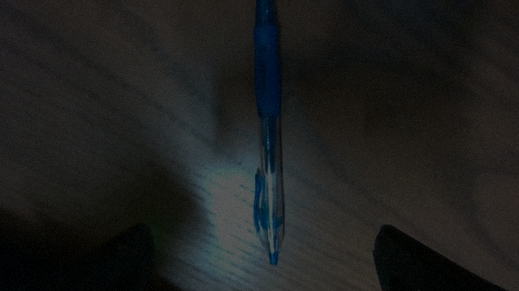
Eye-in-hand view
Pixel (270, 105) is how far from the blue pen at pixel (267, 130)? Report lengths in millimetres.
12
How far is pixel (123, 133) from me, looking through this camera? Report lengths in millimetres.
141
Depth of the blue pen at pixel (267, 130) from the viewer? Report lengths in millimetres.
129
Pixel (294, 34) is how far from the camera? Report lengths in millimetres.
123
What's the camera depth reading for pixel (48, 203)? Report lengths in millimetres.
155
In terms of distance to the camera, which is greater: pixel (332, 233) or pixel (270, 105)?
pixel (332, 233)
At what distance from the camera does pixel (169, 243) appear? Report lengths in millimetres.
160
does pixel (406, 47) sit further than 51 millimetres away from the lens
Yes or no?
Yes
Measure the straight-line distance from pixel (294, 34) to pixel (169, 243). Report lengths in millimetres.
138
